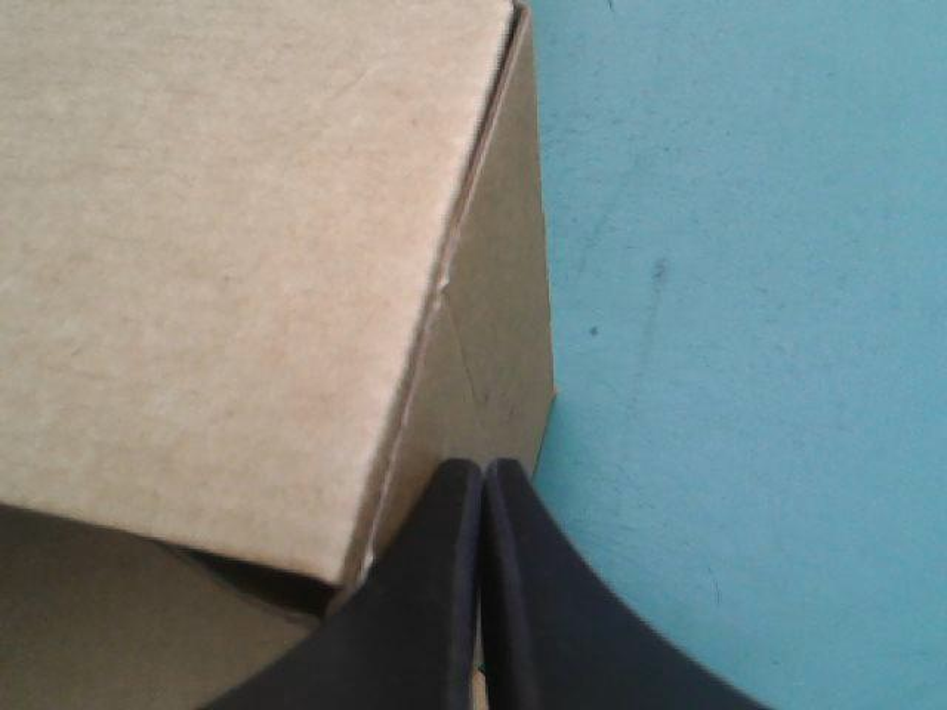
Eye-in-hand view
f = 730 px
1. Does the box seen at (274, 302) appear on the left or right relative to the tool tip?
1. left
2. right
1. left
